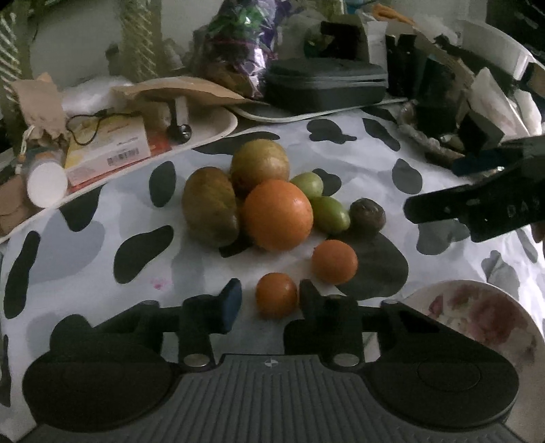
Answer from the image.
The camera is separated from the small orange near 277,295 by 14cm.
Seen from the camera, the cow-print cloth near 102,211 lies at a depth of 19cm.
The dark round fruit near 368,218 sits 20cm from the camera.
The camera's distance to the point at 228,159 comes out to 26cm.
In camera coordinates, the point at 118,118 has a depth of 27cm.
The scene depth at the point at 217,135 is 29cm.
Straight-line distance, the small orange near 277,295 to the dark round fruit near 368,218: 11cm.
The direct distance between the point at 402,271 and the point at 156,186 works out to 23cm.
